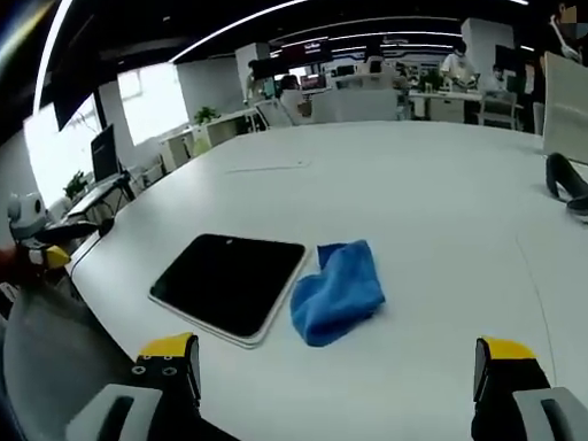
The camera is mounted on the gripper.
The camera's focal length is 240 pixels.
breadth of the soft blue cleaning cloth at 332,300 (centimeters) = 9.6
